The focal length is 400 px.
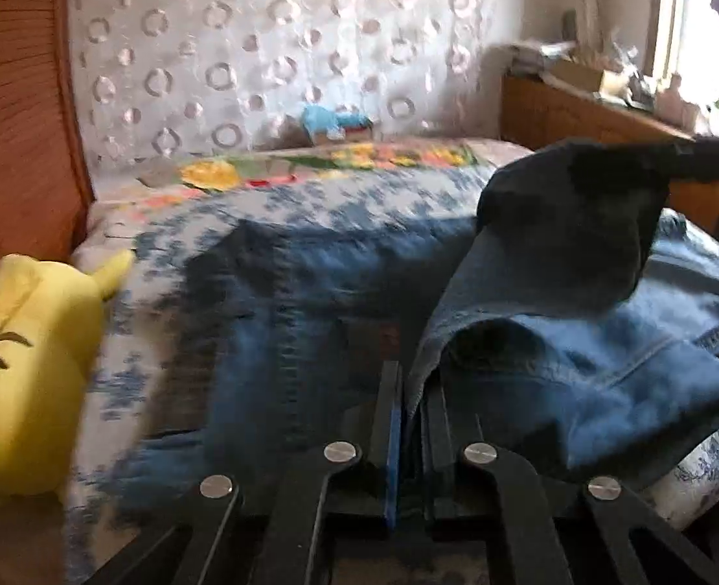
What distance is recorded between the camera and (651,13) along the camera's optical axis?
4.017 feet

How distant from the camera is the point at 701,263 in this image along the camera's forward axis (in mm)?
329

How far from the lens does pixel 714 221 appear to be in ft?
3.30

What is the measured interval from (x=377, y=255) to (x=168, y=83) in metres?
1.96

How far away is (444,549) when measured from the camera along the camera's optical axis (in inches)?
6.08

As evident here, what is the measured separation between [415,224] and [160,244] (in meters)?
0.26

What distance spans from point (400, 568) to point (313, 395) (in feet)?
0.32

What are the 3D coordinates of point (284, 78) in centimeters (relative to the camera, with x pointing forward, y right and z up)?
(180.8, -40.8, 107.2)

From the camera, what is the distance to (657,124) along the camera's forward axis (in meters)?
1.20

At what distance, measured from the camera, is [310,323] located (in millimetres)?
248

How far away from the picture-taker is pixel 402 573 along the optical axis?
146 mm

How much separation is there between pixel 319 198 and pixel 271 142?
1.73 metres

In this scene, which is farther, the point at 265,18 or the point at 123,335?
the point at 265,18

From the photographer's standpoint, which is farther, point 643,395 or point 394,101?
point 394,101

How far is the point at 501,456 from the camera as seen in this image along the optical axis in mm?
71

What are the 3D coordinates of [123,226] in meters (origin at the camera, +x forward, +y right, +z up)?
(0.827, -0.566, 0.149)

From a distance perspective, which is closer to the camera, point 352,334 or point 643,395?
point 643,395

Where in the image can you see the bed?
[318,218]
